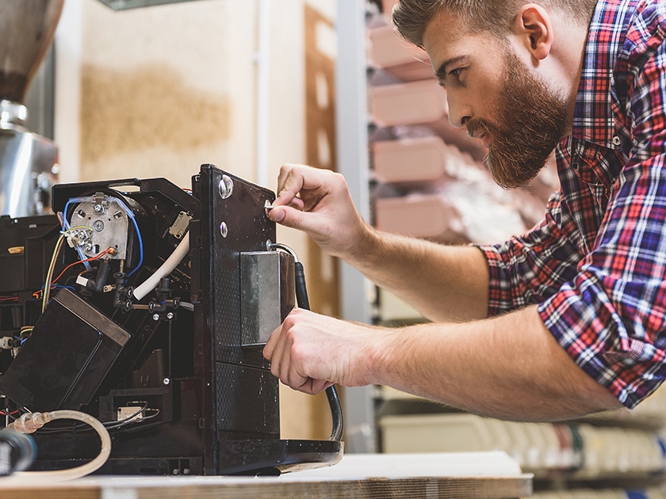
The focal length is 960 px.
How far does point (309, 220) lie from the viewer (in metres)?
1.65

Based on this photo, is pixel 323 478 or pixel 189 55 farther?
pixel 189 55

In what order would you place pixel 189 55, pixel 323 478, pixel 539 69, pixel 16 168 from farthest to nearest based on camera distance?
1. pixel 189 55
2. pixel 16 168
3. pixel 539 69
4. pixel 323 478

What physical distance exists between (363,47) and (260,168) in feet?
2.25

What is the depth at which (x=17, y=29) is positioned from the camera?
220 cm

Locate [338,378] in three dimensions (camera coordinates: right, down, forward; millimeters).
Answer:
(8, 172, 1280)

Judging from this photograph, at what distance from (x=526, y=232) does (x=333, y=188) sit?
0.43 m

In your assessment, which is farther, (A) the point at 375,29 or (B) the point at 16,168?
(A) the point at 375,29

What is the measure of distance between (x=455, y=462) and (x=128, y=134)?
1552mm

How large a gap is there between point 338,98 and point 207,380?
2212mm

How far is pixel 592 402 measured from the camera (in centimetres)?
118

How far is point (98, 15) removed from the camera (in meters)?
3.07

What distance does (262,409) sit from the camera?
4.53 ft

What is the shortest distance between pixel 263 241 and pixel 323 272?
73.0 inches

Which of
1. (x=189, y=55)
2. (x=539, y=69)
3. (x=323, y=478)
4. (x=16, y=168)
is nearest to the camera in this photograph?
(x=323, y=478)

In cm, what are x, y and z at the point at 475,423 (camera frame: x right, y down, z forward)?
(45, 56, 308)

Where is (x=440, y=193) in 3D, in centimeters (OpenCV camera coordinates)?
(36, -19, 324)

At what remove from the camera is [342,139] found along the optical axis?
3.31 metres

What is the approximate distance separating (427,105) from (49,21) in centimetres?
138

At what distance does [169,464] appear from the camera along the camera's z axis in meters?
1.24

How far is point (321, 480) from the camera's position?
115 cm

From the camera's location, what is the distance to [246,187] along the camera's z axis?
141 cm

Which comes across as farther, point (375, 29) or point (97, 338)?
point (375, 29)
